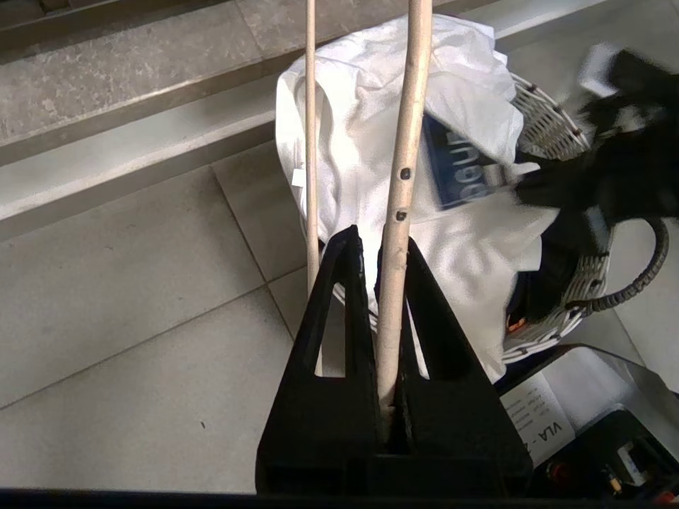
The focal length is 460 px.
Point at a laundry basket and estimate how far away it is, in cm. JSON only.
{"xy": [552, 140], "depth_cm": 59.7}
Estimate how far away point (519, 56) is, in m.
1.00
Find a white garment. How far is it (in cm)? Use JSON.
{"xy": [477, 239], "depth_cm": 46.7}
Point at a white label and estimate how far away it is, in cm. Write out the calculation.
Pixel: (530, 404)
Edges: (519, 384), (555, 451)
Size in pixels = √((555 - 519)² + (451 - 384)²) = 76 px
Physical size ≈ 10.0 cm
Depth = focal length · physical size / size in pixels = 460 · 10.0 / 76 = 60.5 cm
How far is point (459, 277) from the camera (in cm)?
46.1
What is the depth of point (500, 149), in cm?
49.9
